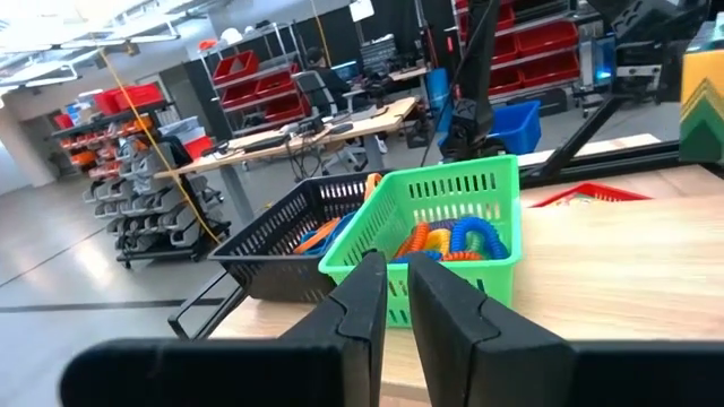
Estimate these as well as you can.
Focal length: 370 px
How far away from the viewer does the spot at (630,94) sit? [meters] Answer in JSON.
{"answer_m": 0.42}
In terms of distance to the camera, which is greater: the spot at (129,63) or the spot at (444,17)? Answer in JSON.
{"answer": "spot at (129,63)"}
Could you work out the distance between the spot at (444,17) and the spot at (630,94)? [meters] Answer in JSON.
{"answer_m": 4.27}
The spot at (106,162) is how far from the camera? [meters] Answer in JSON.
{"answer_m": 2.80}
So which is further, the spot at (105,22) or the spot at (696,69)? Answer in JSON.
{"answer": "spot at (105,22)"}
Could you tell me how far apart the spot at (352,120) and the spot at (129,63) really are? [meters] Answer in JSON.
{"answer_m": 4.40}
